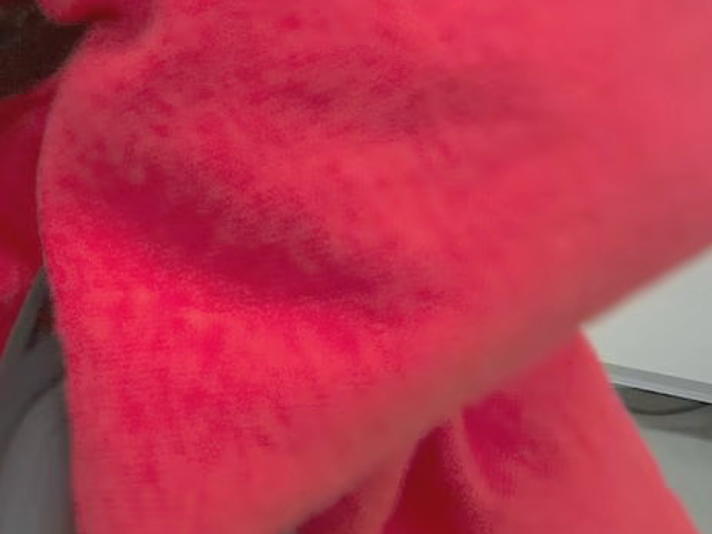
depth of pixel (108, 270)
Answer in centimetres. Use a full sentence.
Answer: From where the picture was taken, pixel (108, 270) is about 6.1 centimetres away.
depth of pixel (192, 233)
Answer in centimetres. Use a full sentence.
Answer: From where the picture was taken, pixel (192, 233) is about 6.0 centimetres away.
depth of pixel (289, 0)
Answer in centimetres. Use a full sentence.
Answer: From where the picture was taken, pixel (289, 0) is about 5.5 centimetres away.
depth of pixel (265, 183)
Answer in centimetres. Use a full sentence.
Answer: From where the picture was taken, pixel (265, 183) is about 5.8 centimetres away.
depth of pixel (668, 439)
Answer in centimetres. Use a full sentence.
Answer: From where the picture was taken, pixel (668, 439) is about 81.9 centimetres away.
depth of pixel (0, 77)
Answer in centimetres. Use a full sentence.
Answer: From where the picture was taken, pixel (0, 77) is about 7.4 centimetres away.
